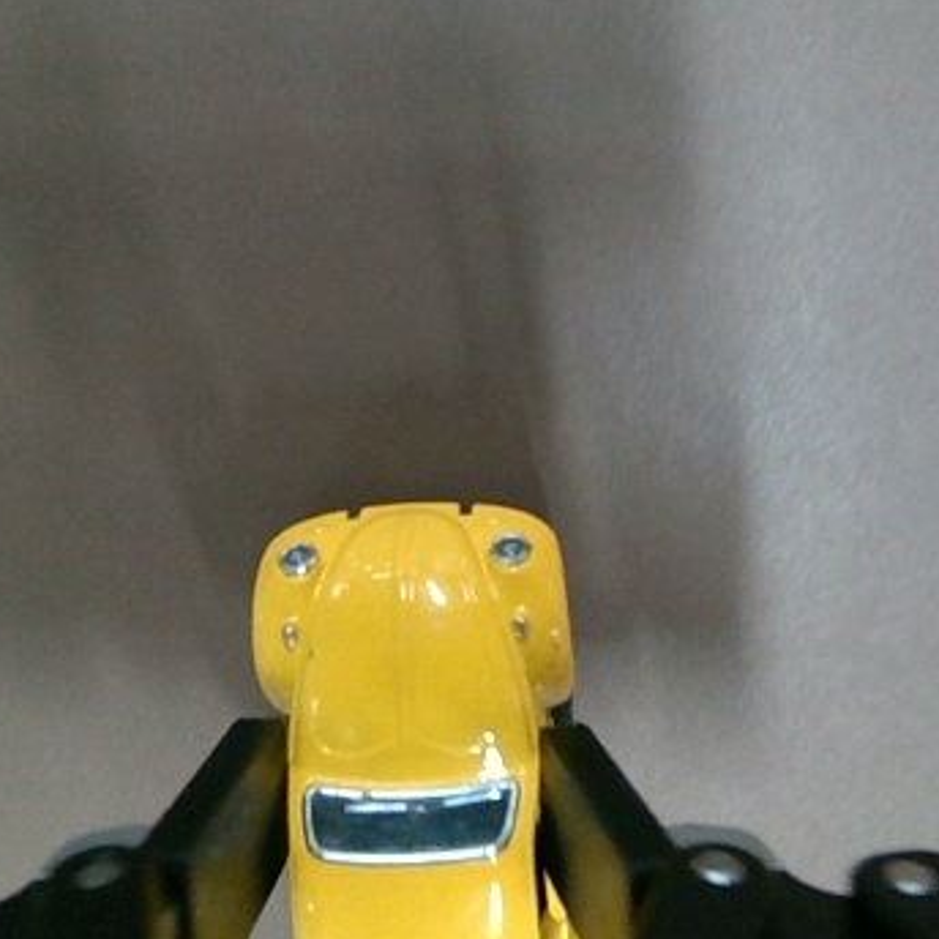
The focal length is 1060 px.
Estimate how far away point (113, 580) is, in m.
0.17
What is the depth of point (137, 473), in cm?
16.2
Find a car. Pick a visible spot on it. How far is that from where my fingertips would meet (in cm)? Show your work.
Where the fingertips would meet: pixel (417, 765), depth ≈ 16.4 cm
Car: pixel (410, 771), depth ≈ 13.1 cm
Ahead = object depth - fingertip depth = 13.1 - 16.4 = -3.3 cm
Right of the fingertips ≈ 0.1 cm
Down from the fingertips ≈ -1.1 cm
Distance = sqrt(ahead^2 + right^2 + down^2) = sqrt((-3.3)^2 + 0.1^2 + (-1.1)^2) = 3.5 cm
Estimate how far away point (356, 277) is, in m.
0.16
